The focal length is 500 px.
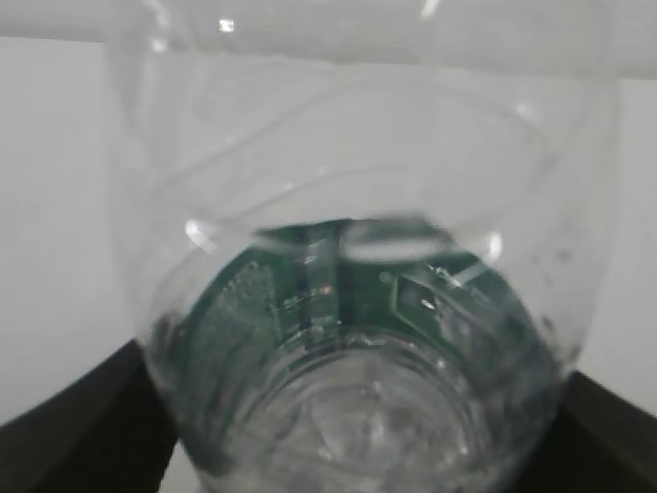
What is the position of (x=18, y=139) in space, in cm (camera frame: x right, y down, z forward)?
(-20.0, -5.7, 32.5)

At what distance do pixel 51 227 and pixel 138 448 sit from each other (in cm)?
19.6

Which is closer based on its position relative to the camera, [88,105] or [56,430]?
[56,430]

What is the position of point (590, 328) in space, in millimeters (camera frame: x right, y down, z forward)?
(95, 36, 185)

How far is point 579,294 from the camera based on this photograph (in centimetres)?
20.7

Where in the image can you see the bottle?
(360,338)

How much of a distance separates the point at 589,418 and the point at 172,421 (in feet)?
0.27

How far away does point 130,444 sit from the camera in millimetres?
89

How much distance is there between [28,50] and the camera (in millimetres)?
448

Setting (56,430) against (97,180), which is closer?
(56,430)

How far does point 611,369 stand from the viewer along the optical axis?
172 mm

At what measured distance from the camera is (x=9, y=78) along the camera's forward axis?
15.89 inches

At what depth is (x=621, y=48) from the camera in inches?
13.54

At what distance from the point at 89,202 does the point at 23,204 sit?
0.120ft

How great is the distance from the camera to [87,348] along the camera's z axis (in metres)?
0.19

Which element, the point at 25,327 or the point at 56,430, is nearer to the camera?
the point at 56,430

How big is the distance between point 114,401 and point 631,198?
241 millimetres

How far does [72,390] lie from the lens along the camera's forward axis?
85 mm
